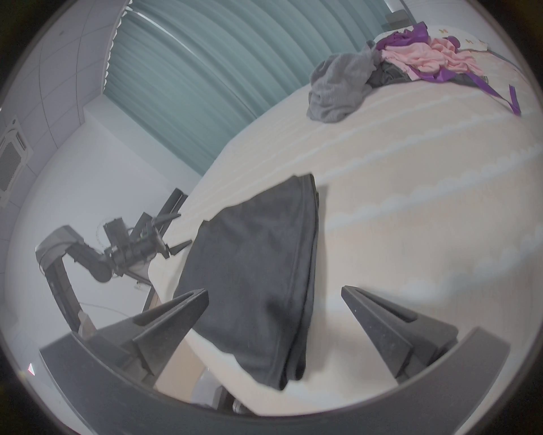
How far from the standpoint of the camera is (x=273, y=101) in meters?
1.241

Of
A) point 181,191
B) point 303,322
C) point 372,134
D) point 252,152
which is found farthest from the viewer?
point 181,191

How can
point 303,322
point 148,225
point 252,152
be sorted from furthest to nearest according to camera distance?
point 252,152 → point 148,225 → point 303,322

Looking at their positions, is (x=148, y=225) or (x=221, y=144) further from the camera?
(x=221, y=144)

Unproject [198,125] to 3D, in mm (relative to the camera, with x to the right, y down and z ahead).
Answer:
(-961, -1218, 1633)

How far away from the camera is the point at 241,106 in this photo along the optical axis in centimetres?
134.3

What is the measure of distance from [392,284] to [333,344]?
6.2cm

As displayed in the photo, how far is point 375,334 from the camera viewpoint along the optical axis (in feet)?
0.161

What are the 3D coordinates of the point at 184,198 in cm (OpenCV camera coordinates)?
(-147.5, -33.1, 226.4)

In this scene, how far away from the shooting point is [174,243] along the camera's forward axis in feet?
1.858

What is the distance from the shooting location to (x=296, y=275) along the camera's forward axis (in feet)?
0.428

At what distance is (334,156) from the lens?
0.198m

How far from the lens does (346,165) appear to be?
0.570 feet

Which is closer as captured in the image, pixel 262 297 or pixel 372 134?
pixel 262 297

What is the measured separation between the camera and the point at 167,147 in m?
2.057

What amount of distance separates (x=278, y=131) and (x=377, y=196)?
431mm

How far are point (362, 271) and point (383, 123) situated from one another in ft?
0.714

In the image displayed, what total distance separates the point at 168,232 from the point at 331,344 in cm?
101.4

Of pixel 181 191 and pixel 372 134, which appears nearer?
pixel 372 134

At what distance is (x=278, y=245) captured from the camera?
16.4 centimetres

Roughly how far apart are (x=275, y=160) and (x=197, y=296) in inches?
12.13

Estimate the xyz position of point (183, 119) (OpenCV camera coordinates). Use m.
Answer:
(-1.195, -1.323, 1.573)

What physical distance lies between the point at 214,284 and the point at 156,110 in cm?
259.7
